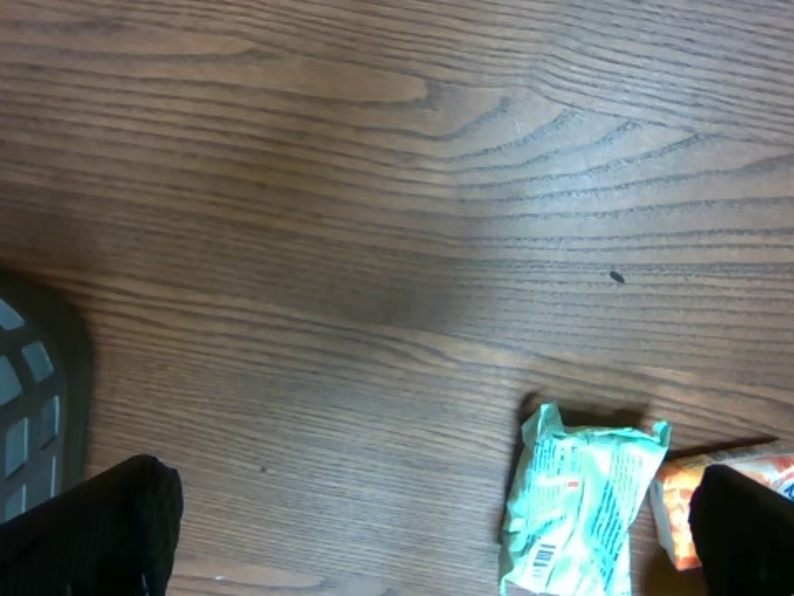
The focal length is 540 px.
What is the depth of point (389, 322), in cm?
28.1
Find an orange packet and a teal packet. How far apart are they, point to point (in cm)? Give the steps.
Orange packet: at (765, 462), depth ≈ 28.5 cm
Teal packet: at (588, 466), depth ≈ 26.5 cm
Difference in the image plane ≈ 10.1 cm
Depth difference = 28.5 - 26.5 = 2.0 cm
Total distance = √(difference in the image plane² + depth difference²) = √(10.1² + 2.0²) = 10.3 cm
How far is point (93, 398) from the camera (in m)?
0.293
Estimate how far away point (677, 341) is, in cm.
28.2
